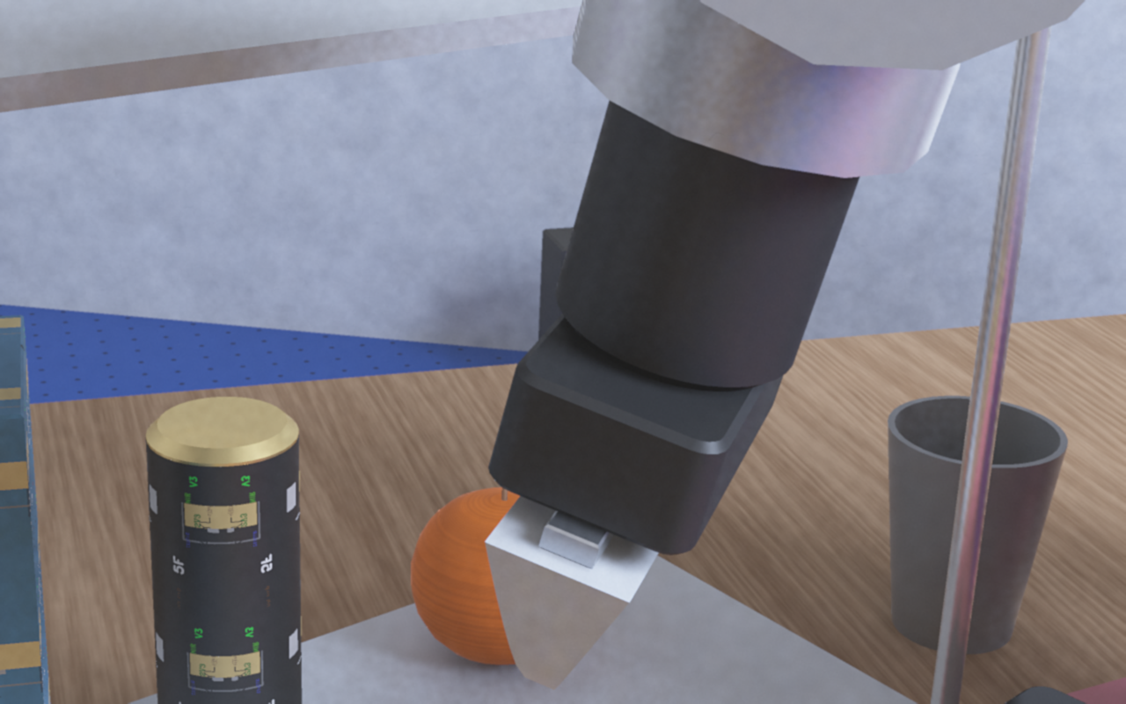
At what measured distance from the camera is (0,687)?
0.509 metres

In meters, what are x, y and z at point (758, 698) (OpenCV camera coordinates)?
(0.079, 0.139, 0.759)

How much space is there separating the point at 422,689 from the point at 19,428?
12.07 inches

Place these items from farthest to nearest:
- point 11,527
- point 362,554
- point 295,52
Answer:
point 362,554 → point 11,527 → point 295,52

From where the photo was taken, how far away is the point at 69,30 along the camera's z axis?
1.512 ft

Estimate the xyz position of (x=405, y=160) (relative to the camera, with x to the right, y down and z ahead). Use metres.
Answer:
(-0.257, -0.313, 3.087)

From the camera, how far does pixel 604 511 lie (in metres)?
0.381

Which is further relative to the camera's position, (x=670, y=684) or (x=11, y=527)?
(x=670, y=684)

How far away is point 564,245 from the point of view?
273.8 cm

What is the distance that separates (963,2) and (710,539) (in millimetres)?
610

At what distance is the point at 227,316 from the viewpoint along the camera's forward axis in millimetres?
3233

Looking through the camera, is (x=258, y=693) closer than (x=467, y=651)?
Yes

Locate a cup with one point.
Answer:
(934,507)

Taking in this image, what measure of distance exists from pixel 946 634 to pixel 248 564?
0.892 ft

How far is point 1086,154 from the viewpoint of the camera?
2.928 m

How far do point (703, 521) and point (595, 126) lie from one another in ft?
8.755

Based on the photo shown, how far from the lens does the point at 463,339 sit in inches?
125.46

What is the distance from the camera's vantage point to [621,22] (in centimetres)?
35.4
